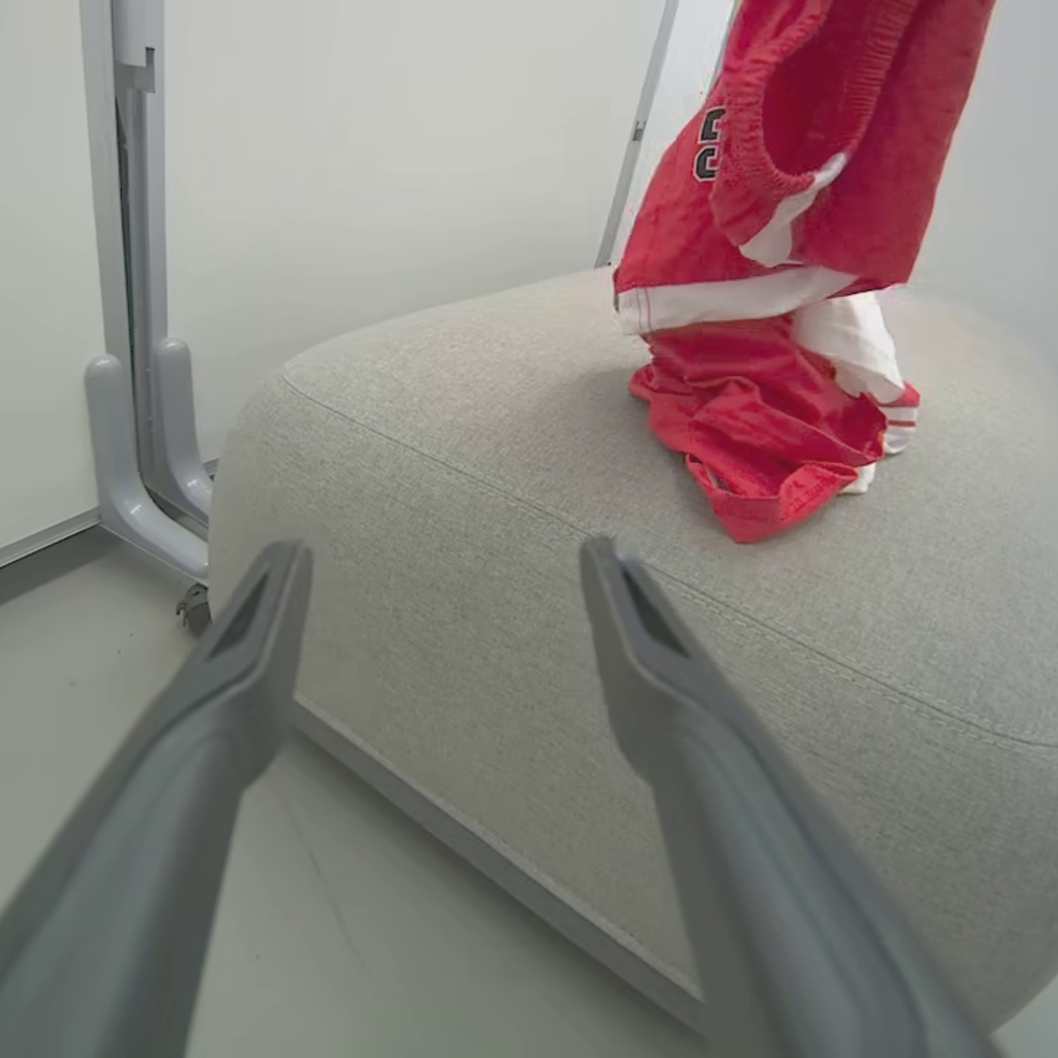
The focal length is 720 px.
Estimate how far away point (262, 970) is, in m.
0.48
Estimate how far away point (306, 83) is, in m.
0.73
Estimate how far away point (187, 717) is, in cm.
7.5
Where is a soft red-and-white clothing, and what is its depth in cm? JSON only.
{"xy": [783, 215], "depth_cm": 31.0}
